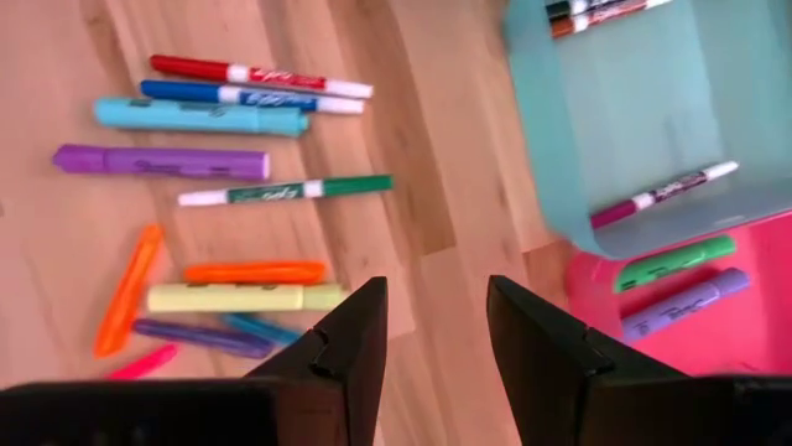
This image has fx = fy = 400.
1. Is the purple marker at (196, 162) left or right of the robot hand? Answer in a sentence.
To bring the tool in line with the purple marker at (196, 162), nudge it left.
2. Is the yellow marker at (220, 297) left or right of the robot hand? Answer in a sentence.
To bring the tool in line with the yellow marker at (220, 297), nudge it left.
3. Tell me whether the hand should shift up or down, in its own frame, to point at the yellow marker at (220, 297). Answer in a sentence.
For pointing at the yellow marker at (220, 297), the required vertical shift in the tool frame is down.
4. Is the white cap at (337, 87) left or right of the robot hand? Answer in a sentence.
To bring the tool in line with the white cap at (337, 87), nudge it left.
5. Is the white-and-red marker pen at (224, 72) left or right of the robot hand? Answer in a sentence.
To bring the tool in line with the white-and-red marker pen at (224, 72), nudge it left.
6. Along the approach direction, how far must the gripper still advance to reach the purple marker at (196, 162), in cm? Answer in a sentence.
For the fingertips to be even with the purple marker at (196, 162), the arm must advance 14.4 cm.
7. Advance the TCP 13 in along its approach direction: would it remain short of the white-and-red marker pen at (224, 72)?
no
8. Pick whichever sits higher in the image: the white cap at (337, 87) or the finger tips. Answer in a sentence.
In the image, the white cap at (337, 87) appears higher than the finger tips.
